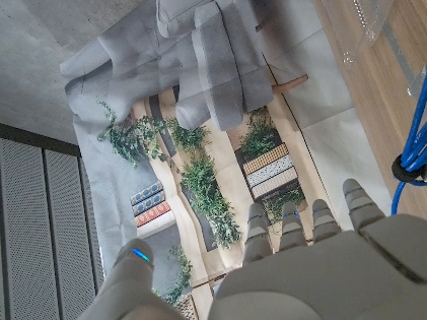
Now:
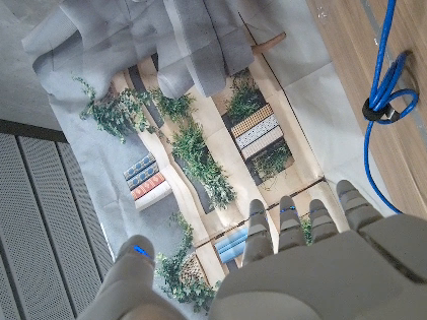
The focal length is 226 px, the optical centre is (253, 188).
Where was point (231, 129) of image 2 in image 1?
[243, 165]
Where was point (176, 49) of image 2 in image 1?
[198, 82]
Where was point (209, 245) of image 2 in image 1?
[207, 286]
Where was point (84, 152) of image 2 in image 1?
[96, 173]
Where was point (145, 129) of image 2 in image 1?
[157, 157]
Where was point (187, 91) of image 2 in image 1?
[202, 124]
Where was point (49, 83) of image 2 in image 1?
[76, 105]
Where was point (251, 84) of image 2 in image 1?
[267, 122]
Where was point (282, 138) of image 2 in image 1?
[296, 180]
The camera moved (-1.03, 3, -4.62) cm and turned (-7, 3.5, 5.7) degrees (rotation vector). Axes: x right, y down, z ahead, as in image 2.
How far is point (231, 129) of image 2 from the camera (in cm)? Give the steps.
In image 1: (243, 165)
Lens distortion: small, but non-square pixels can throw off triangulation
Depth by eye ≈ 65.8 cm
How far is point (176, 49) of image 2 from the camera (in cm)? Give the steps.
In image 1: (198, 82)
Lens distortion: small, but non-square pixels can throw off triangulation
Depth by eye ≈ 69.8 cm
